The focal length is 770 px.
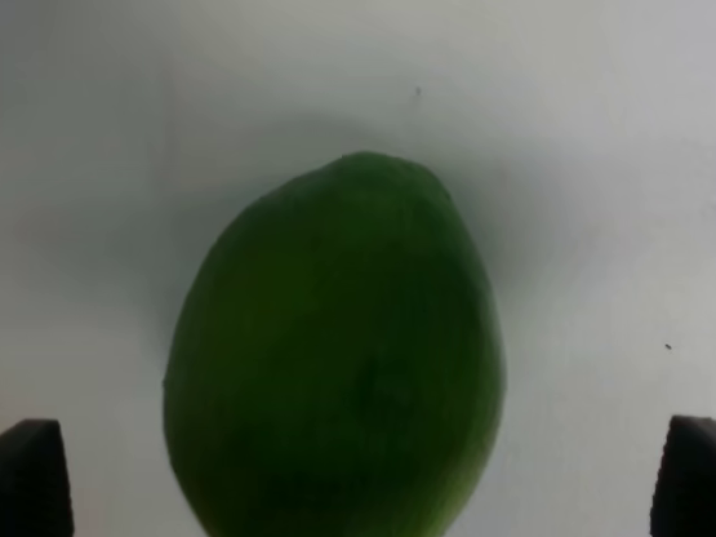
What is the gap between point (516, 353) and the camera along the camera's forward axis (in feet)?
0.59

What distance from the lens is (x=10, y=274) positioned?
0.19 metres

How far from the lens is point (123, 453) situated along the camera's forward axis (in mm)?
197

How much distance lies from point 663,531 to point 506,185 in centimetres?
8.1

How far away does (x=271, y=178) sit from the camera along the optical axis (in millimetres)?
180

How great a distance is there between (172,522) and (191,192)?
0.278ft

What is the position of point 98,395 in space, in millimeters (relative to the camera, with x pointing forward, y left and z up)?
(195, 65, -32)

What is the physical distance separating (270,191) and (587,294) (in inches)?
2.94

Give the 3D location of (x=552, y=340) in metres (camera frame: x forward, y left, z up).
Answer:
(0.177, -0.044, -0.016)

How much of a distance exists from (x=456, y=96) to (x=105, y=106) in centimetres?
8.1

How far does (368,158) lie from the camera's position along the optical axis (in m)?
0.17

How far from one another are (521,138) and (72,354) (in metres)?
0.12

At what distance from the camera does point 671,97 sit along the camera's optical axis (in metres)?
0.17

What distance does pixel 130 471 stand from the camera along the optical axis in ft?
0.65

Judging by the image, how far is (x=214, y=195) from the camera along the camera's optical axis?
0.597 ft

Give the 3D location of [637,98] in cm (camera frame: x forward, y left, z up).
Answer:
(16.6, -5.8, 3.5)

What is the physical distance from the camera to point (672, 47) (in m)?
0.16

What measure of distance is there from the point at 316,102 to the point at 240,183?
0.03 m
